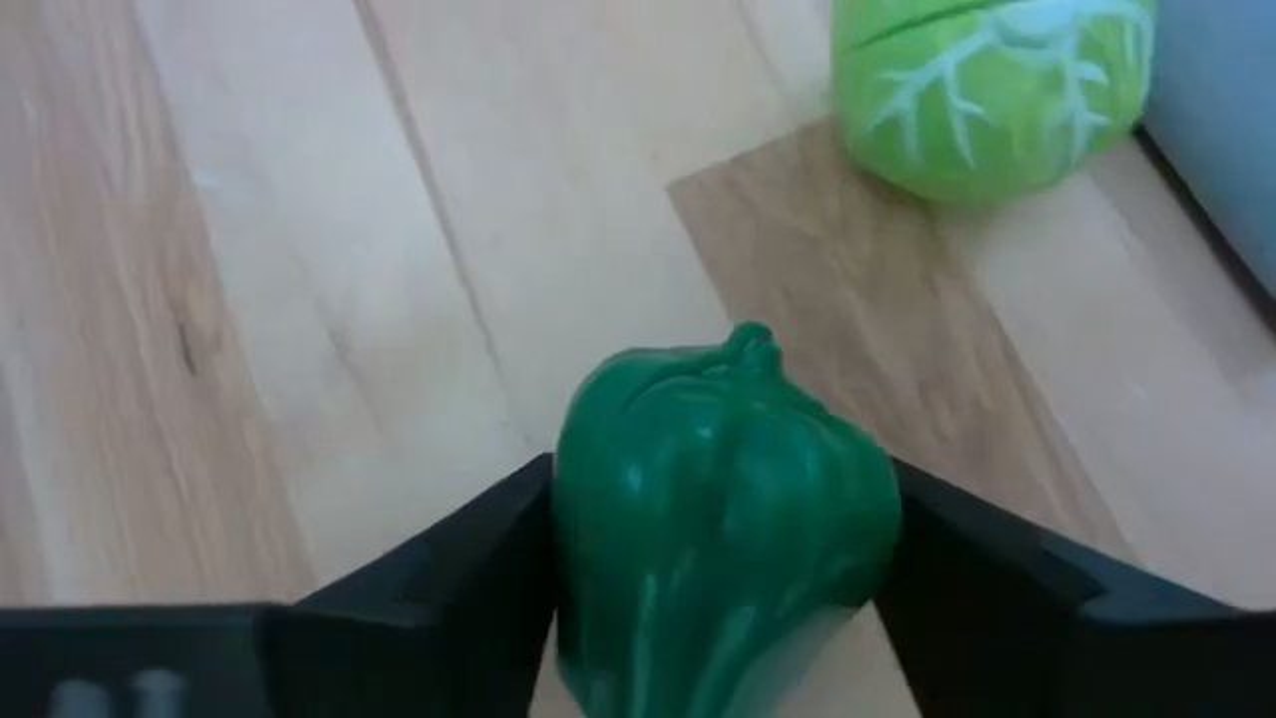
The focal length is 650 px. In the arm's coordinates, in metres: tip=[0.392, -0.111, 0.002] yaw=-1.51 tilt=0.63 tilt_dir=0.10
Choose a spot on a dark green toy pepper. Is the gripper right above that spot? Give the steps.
Dark green toy pepper: at (718, 521)
Where the gripper would land: (703, 478)
Error right in the image ≈ -0.001 m
Error up in the image ≈ -0.009 m
Image right, in the arm's axes = (cos(yaw), sin(yaw)) = (cos(-1.51), sin(-1.51)) = (0.061, -0.998)
Image up, in the arm's axes = (-sin(yaw), cos(yaw)) = (0.998, 0.061)
Move = error right × image right + error up × image up = -0.001 × (0.061, -0.998) + (-0.009) × (0.998, 0.061) = (-0.009, 0.000) m
New position = tip + move = (0.392, -0.111) + (-0.009, 0.000) = (0.383, -0.111) m
Length of the move = √((-0.009)² + 0.000²) = 0.009 m
Lined up (within 0.02 m)? 0.009 < 0.02, so yes
